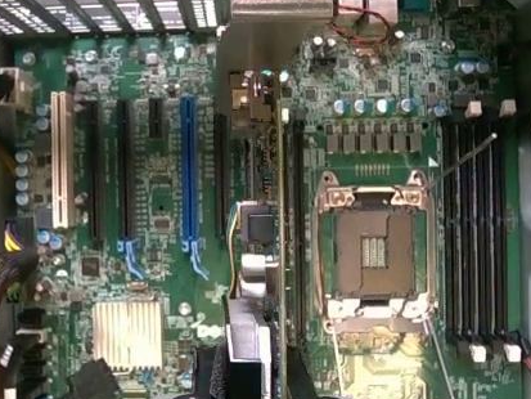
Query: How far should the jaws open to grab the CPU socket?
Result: 7.6 cm, roughly.
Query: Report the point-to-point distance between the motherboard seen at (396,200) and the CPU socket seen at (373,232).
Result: Approximately 2.5 cm.
